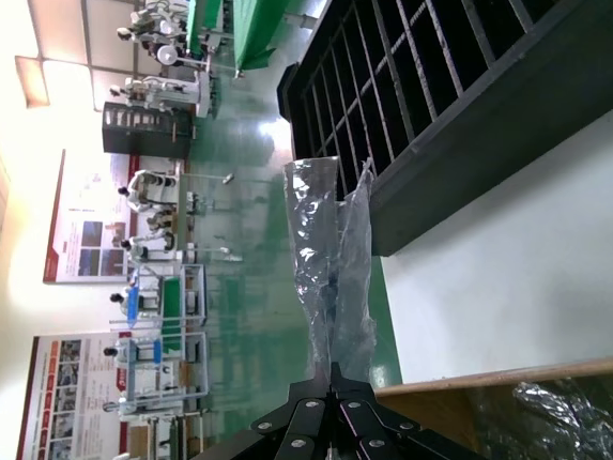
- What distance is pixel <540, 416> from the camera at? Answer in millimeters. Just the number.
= 403
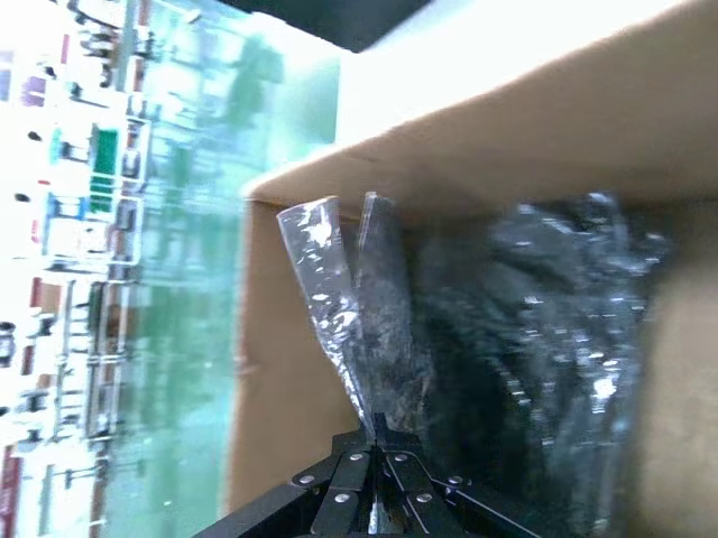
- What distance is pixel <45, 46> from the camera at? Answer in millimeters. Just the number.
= 5488
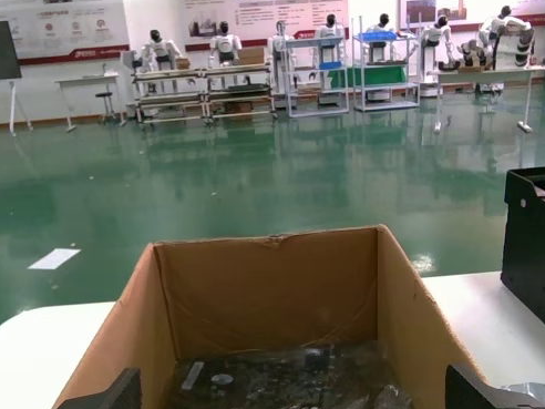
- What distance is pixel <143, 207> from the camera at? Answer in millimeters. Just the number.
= 3554
